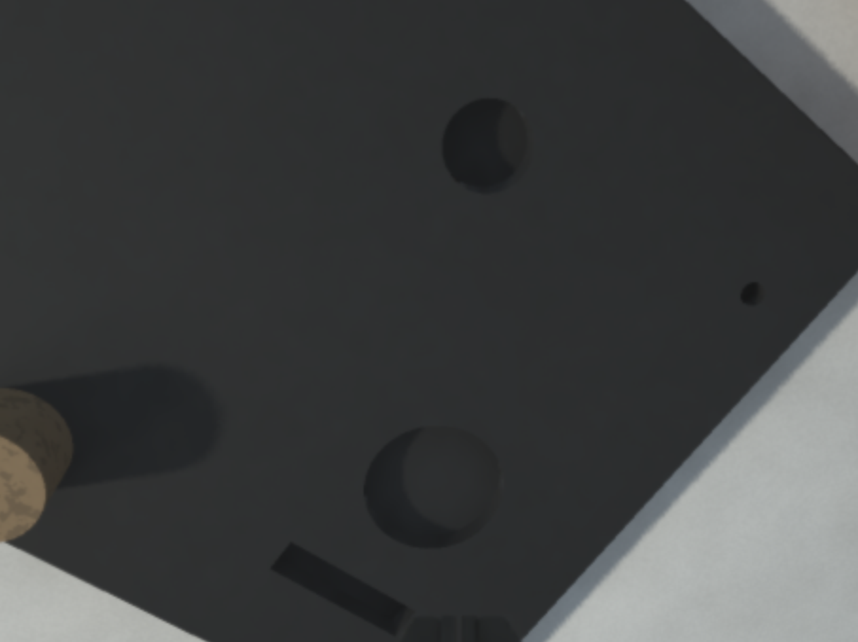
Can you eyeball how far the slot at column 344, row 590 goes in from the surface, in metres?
0.005 meters
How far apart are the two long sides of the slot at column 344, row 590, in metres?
0.007 meters
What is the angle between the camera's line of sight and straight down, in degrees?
19°
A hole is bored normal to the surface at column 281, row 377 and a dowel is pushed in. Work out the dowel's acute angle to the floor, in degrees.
90°
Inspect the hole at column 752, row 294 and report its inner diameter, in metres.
0.004 meters
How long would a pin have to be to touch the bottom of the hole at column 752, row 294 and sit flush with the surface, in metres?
0.005 meters
